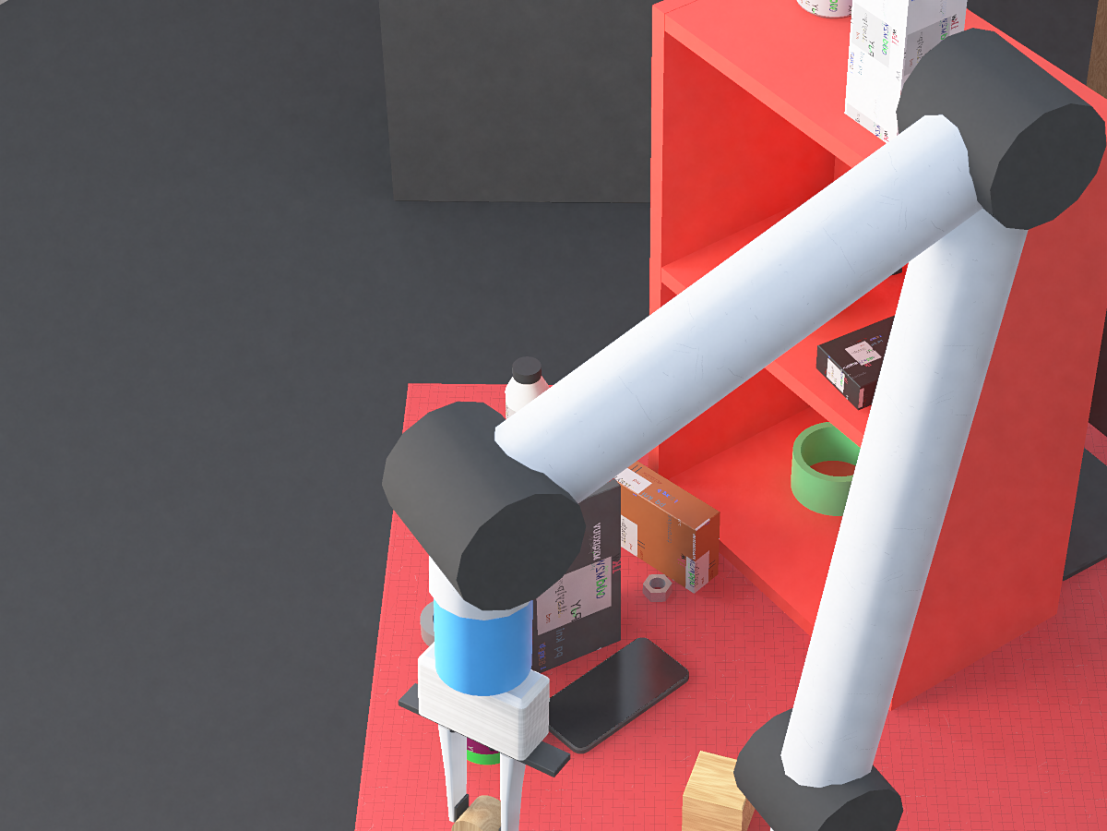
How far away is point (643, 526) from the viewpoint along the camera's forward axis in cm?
256.6

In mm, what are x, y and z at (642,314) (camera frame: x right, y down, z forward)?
(145, -164, 4137)

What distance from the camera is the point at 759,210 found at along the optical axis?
250.8 cm

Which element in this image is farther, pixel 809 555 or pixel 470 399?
pixel 470 399

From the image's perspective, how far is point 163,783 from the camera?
11.219 ft

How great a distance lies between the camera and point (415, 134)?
4276 mm

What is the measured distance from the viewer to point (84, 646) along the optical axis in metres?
3.609

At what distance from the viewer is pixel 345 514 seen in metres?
3.800

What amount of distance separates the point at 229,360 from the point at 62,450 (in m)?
0.315

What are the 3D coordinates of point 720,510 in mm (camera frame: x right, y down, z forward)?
(173, 98, 2628)

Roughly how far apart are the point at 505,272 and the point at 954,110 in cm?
253.9

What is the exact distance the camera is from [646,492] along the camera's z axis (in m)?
2.546

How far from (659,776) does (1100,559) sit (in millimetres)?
531

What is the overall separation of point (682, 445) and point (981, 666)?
1.278ft

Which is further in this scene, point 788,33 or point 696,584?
point 696,584

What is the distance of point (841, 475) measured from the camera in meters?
2.663

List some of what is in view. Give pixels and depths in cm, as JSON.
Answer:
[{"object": "nut", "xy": [657, 583], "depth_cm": 256.7}, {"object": "block", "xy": [714, 797], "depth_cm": 229.5}]

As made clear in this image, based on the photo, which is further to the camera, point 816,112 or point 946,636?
point 946,636
